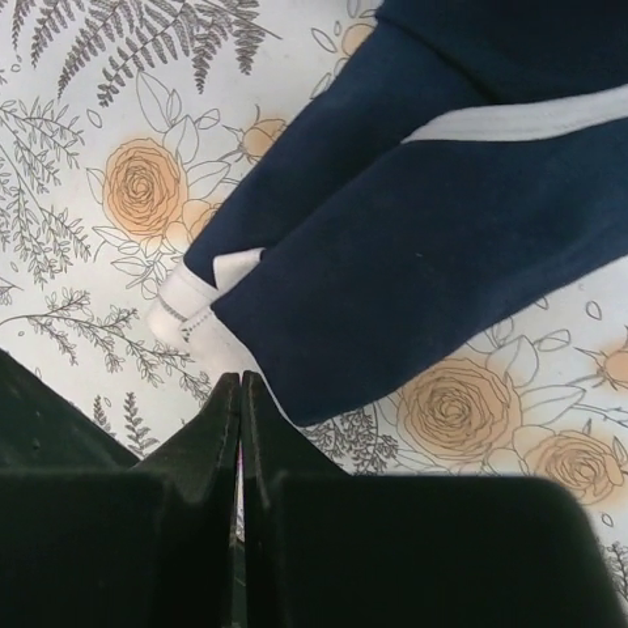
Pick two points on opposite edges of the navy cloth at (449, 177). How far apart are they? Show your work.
Physical span ≈ 9.0 cm
Endpoints: (369, 40), (524, 305)
Span in the image = √((524 − 369)² + (305 − 40)²) = 307 px
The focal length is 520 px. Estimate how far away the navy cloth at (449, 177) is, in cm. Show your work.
Depth = focal length × physical span ÷ span in the image = 520 × 9.0 ÷ 307 = 15.2 cm
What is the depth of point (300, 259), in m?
0.164
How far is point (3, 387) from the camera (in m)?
0.274
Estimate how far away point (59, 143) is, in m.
0.220
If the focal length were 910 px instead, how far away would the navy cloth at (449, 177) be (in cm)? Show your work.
Depth = focal length × physical span ÷ span in the image = 910 × 9.0 ÷ 307 = 26.7 cm
